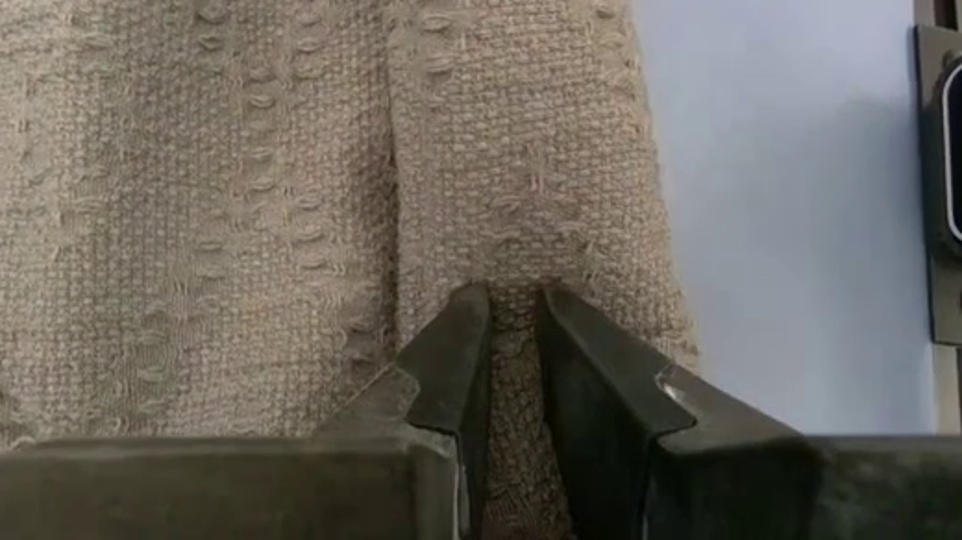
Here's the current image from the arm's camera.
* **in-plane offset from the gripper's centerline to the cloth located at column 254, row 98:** 0.05 m left, then 0.03 m up.
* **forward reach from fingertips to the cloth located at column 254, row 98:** 0.03 m.
